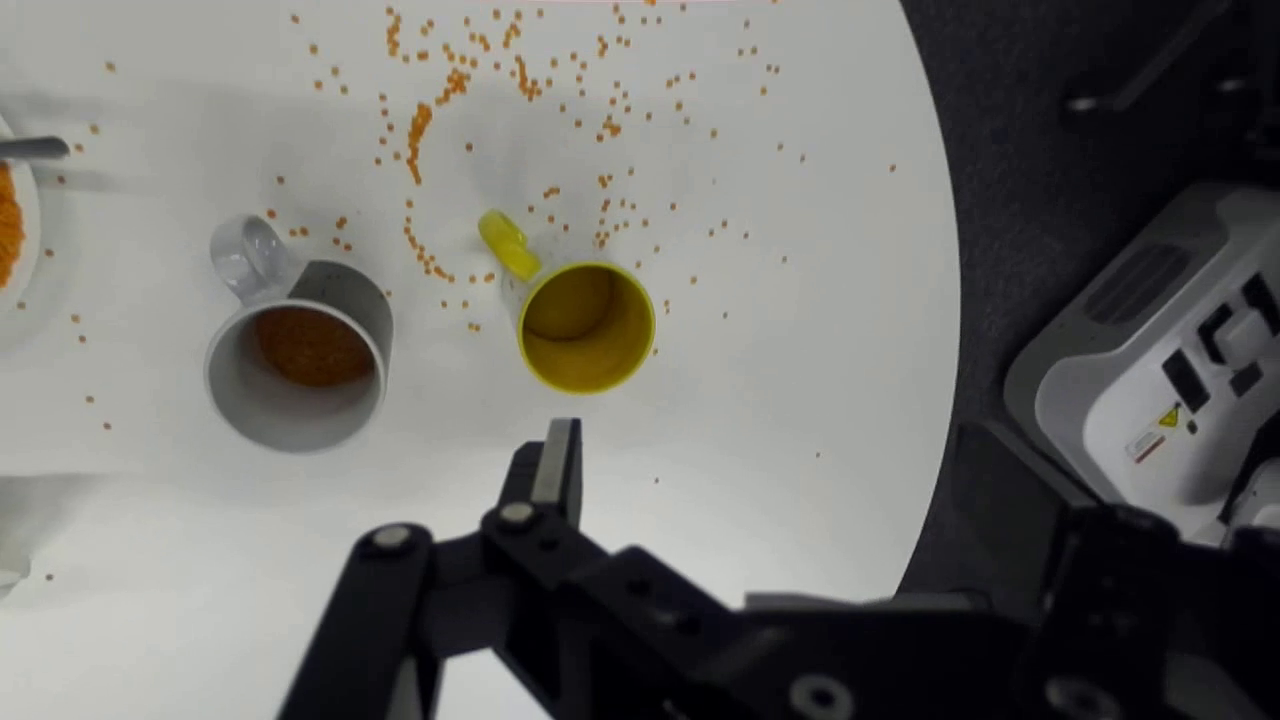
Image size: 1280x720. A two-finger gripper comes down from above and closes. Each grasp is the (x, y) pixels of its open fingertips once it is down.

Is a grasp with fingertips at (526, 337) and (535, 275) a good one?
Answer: No

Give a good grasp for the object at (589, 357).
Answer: [[526, 378], [574, 251]]

